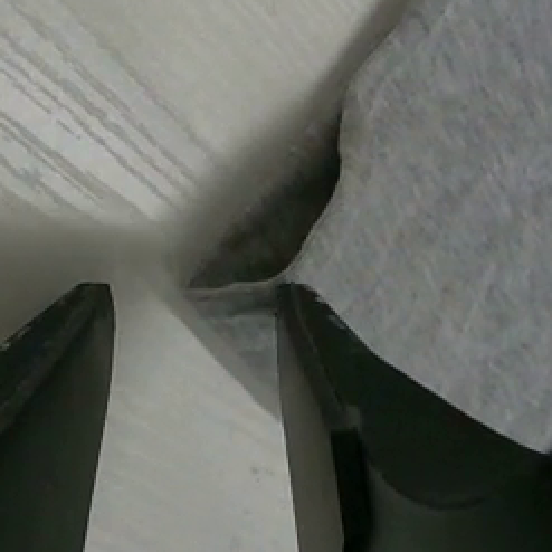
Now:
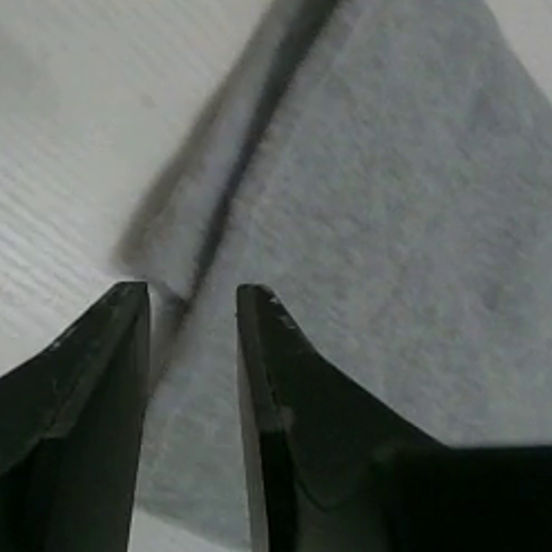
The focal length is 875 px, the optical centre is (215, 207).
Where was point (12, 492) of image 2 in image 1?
on the gripper
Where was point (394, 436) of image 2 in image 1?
on the gripper
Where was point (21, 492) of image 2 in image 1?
on the gripper
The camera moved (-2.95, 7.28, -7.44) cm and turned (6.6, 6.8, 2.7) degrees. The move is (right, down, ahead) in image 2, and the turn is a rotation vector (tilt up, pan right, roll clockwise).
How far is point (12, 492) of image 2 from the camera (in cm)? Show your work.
In image 1: it moves with the camera, so can't triangulate
Depth by eye ≈ 6.9 cm
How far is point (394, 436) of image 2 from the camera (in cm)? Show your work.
In image 1: it moves with the camera, so can't triangulate
Depth by eye ≈ 8.3 cm
